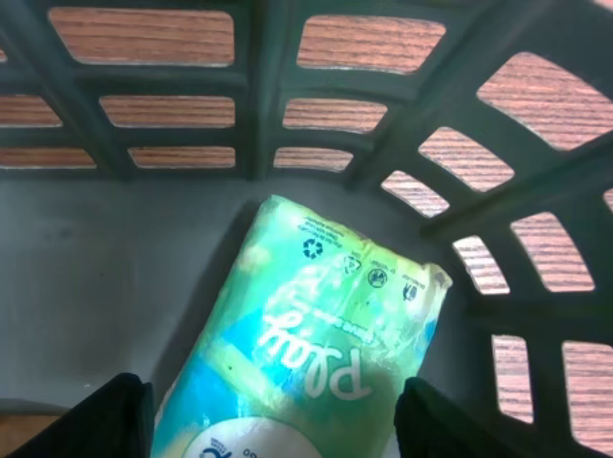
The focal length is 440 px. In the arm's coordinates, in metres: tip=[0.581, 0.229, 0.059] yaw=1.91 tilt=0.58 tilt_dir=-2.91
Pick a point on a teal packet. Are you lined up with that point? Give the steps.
Teal packet: at (275, 418)
Where the gripper would land: (262, 393)
Error right in the image ≈ 0.003 m
Error up in the image ≈ -0.006 m
Image right, in the arm's axes = (cos(yaw), sin(yaw)) = (cos(1.91), sin(1.91)) = (-0.333, 0.943)
Image up, in the arm's axes = (-sin(yaw), cos(yaw)) = (-0.943, -0.333)
Move = error right × image right + error up × image up = 0.003 × (-0.333, 0.943) + (-0.006) × (-0.943, -0.333) = (0.005, 0.005) m
New position = tip + move = (0.581, 0.229) + (0.005, 0.005) = (0.586, 0.234) m
Distance to move = √(0.005² + 0.005²) = 0.007 m
Lined up (within 0.02 m)? 0.007 < 0.02, so yes
